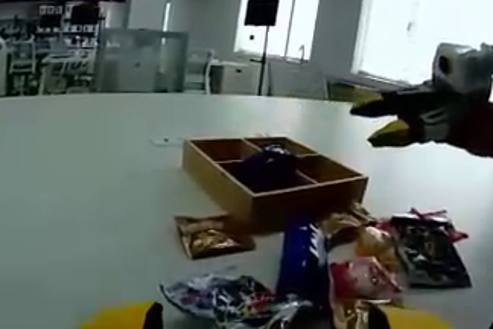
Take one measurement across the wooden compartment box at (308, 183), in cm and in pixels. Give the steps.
True size ≈ 23.2 cm
Endpoints: (202, 186), (366, 182)
Size in the image = √((366 − 202)² + (186 − 182)²) = 164 px
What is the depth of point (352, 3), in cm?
289.5
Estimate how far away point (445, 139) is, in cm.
35.2
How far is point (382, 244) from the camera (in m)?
0.332
